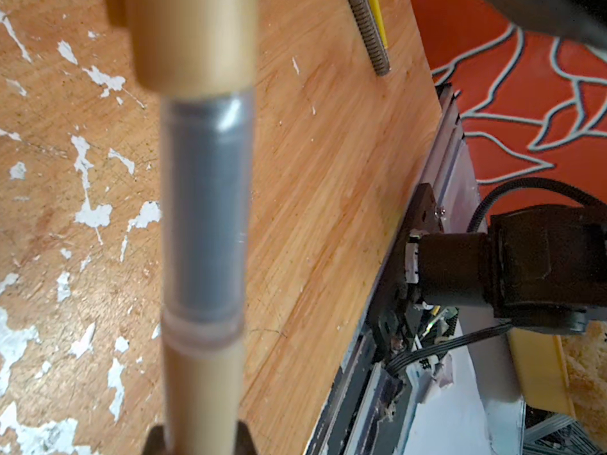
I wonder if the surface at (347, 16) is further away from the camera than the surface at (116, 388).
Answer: Yep.
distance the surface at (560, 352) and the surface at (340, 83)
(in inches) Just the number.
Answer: 23.7
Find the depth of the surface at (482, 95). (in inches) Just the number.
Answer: 26.3
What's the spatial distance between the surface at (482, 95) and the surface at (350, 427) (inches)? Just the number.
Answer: 19.2
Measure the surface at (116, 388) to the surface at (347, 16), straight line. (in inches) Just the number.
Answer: 13.3
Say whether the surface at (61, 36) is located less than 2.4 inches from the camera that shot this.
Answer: Nope.
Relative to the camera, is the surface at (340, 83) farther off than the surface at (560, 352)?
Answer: Nope.
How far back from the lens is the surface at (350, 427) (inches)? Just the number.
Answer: 13.9
